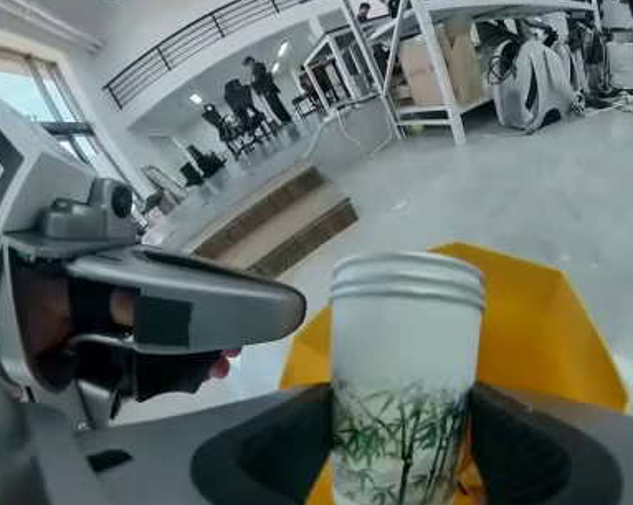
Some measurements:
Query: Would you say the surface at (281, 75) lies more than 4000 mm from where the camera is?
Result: Yes.
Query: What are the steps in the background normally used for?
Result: Walking up or down between levels
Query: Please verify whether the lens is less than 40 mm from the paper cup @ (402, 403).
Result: No.
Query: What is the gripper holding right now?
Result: Paper cups with a bamboo design
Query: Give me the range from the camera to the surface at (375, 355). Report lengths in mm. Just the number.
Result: 78
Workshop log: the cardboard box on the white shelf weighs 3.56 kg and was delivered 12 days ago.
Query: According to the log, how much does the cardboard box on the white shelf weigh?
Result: The log says the cardboard box weighs 3.56 kg.
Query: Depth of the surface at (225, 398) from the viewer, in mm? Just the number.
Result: 667
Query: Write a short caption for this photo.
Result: A gripper at work in a bright indoor space with steps, a white shelf and people in the background.
